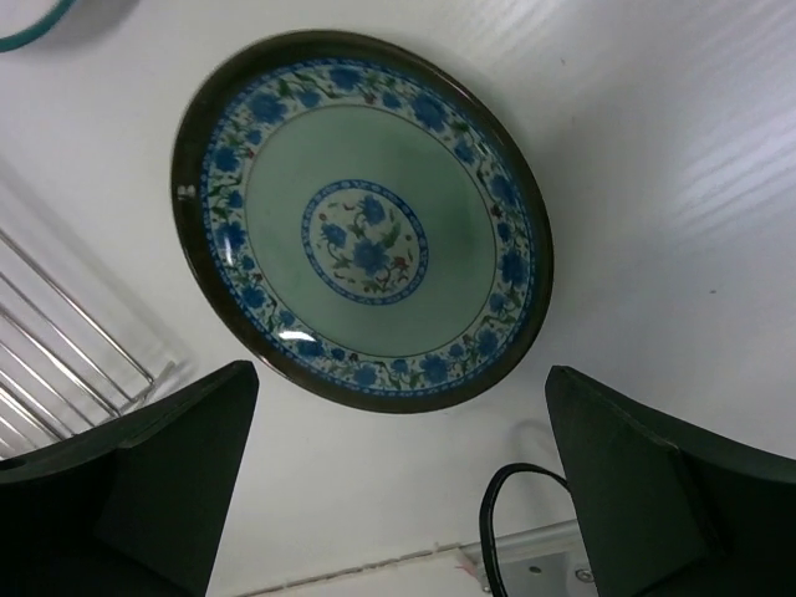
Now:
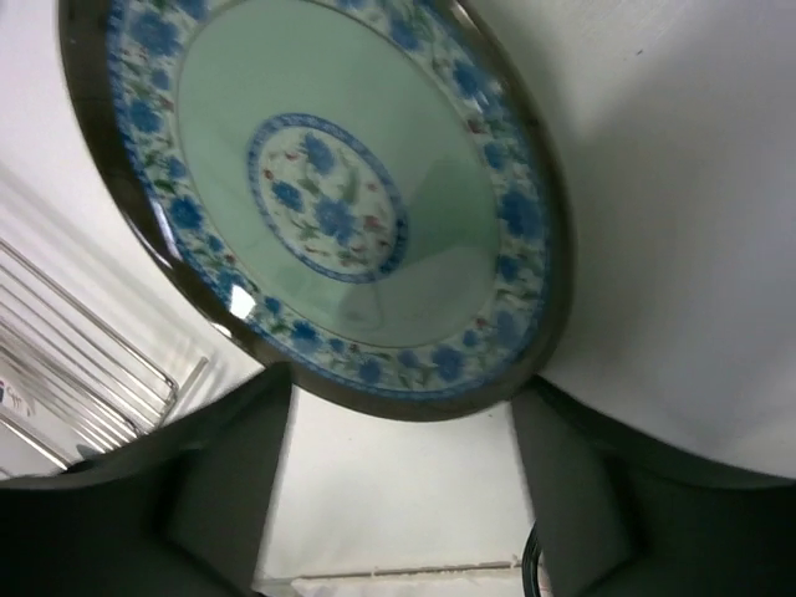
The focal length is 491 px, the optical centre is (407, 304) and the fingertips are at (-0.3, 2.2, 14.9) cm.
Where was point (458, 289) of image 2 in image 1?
[452, 313]
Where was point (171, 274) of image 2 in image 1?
[200, 283]
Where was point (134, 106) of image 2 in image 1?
[222, 150]
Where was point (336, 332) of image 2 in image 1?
[340, 343]
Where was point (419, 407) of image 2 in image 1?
[405, 402]
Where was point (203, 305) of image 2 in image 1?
[223, 312]
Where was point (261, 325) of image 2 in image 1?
[272, 333]
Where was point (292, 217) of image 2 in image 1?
[331, 250]
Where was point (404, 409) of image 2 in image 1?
[392, 404]
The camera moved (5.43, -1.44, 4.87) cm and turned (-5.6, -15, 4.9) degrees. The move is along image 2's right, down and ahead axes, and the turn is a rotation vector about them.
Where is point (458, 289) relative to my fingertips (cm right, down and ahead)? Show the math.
In image 1: (452, 313)
Lens distortion: small
Corrected for the turn = (452, 313) rotated by (5.6, 15, -4.9) degrees = (587, 254)
Parallax in x = 587 - 458 = 129 px
Pixels from centre = 587 - 407 = 180 px
Depth = (focal length * move right - pixels from centre * move ahead) / parallax = (491 * 5.43 - 180 * 4.87) / 129 = (2666.13 - 876.6) / 129 = 1789.53 / 129 = 13.9 cm
Right of the camera = (x - centre x) * depth / focal length = (458 - 407) * 13.9 / 491 = 1.4 cm
Down from the camera = (y - centre y) * depth / focal length = (289 - 304) * 13.9 / 491 = -0.4 cm
Offset = (right, down, depth) - fingertips = (1.4, -0.4, 13.9) - (-0.3, 2.2, 14.9) = (1.7, -2.6, -1.0) cm
Would closing now pinch that exact spot? no
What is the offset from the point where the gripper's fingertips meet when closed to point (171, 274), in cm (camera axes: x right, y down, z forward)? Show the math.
In image 1: (200, 283)
Lens distortion: small
Corrected for the turn = (200, 283) rotated by (5.6, 15, -4.9) degrees = (335, 249)
Parallax in x = 335 - 171 = 164 px
Pixels from centre = 335 - 407 = -72 px
Depth = (focal length * move right - pixels from centre * move ahead) / parallax = (491 * 5.43 - (-72) * 4.87) / 164 = (2666.13 - (-350.64)) / 164 = 3016.77 / 164 = 18.4 cm
Right of the camera = (x - centre x) * depth / focal length = (171 - 407) * 18.4 / 491 = -8.8 cm
Down from the camera = (y - centre y) * depth / focal length = (274 - 304) * 18.4 / 491 = -1.1 cm
Offset = (right, down, depth) - fingertips = (-8.8, -1.1, 18.4) - (-0.3, 2.2, 14.9) = (-8.5, -3.3, 3.5) cm
Would closing now pinch that exact spot? no
